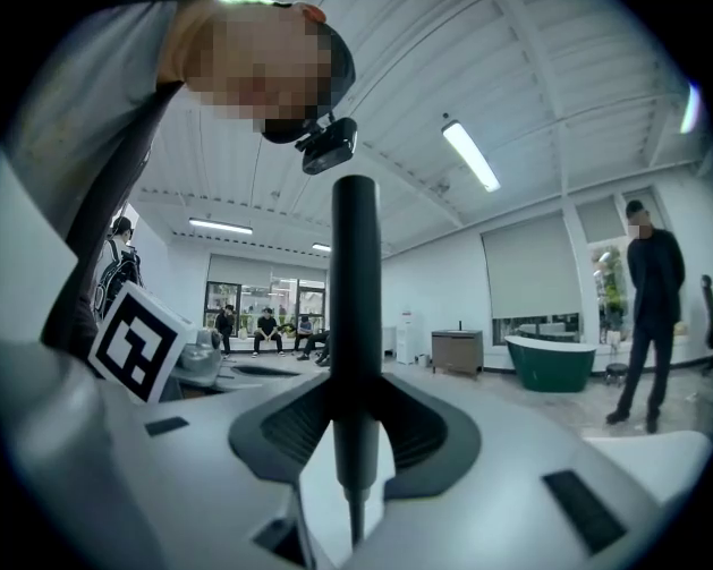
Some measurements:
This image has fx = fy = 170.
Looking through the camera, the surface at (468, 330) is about 2.75 m away.
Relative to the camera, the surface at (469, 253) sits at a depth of 2.91 m.
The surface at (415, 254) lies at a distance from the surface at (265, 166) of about 3.43 m.
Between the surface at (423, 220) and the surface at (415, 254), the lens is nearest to the surface at (423, 220).
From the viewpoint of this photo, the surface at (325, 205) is 2.72 m away.
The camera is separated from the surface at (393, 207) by 2.77 m.
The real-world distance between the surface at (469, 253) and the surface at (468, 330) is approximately 1.47 m.
